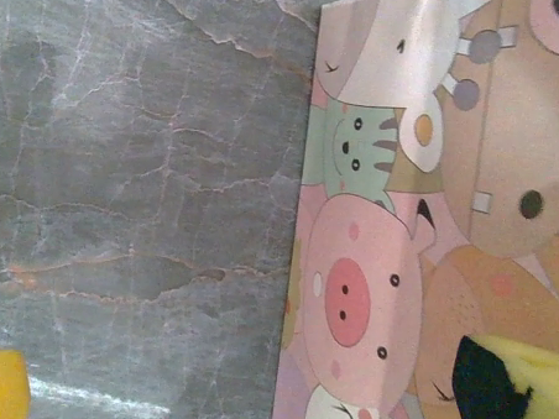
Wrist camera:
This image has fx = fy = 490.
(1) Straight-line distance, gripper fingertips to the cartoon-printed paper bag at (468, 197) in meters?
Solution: 0.067
